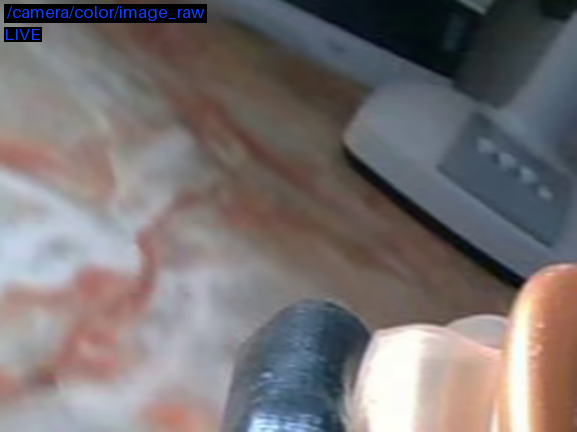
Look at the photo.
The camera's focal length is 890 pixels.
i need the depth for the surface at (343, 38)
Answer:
The distance between the camera and the surface at (343, 38) comes out to 916 millimeters.
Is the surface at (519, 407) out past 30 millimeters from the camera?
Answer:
Yes.
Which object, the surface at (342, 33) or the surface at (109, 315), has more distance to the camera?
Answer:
Seen from the camera, of the surface at (342, 33) and the surface at (109, 315) the further one is the surface at (342, 33).
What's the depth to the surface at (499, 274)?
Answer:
The camera sees the surface at (499, 274) at a depth of 621 millimeters.
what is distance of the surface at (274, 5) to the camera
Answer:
Along the camera's viewing axis, the surface at (274, 5) is 866 millimeters out.
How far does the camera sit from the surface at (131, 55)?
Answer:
Seen from the camera, the surface at (131, 55) lies at a depth of 591 millimeters.
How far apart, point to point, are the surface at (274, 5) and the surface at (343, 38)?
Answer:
Taking depth into account, the surface at (274, 5) and the surface at (343, 38) are 87 millimeters apart.
